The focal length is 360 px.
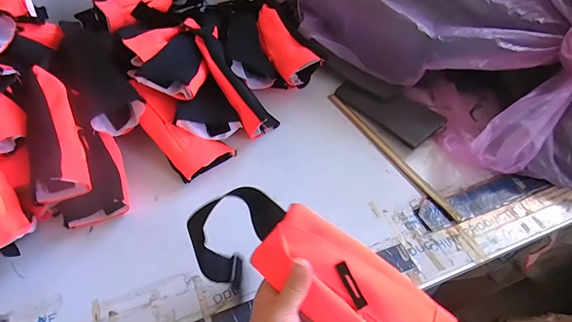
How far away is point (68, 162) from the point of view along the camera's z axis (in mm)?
511

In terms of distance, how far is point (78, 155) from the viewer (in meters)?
0.531

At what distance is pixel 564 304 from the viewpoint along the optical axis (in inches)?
44.87

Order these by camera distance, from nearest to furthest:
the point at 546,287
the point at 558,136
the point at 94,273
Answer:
the point at 94,273
the point at 558,136
the point at 546,287

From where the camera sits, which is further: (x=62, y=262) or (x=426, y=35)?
(x=426, y=35)

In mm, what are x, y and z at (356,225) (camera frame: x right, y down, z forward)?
(107, 99, 559)

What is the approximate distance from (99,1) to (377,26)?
22.55 inches

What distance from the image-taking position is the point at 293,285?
12.62 inches

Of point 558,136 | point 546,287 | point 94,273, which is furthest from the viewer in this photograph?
point 546,287

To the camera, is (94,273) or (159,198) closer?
(94,273)

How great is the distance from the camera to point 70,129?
541 mm

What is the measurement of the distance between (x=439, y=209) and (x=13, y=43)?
0.783m

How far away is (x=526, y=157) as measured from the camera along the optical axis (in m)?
0.586

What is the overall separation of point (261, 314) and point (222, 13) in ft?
2.298

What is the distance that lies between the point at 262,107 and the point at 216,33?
184mm

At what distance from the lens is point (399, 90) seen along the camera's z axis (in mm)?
705

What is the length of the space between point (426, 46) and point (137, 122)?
51.3 cm

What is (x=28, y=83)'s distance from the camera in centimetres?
56.6

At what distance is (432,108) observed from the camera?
69.3 cm

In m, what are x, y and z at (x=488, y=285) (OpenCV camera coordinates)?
(0.596, 0.367, 1.090)

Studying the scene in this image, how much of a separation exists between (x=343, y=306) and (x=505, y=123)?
424 millimetres

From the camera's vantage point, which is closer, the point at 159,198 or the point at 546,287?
the point at 159,198

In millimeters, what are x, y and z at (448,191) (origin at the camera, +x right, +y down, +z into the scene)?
(266, 50, 607)
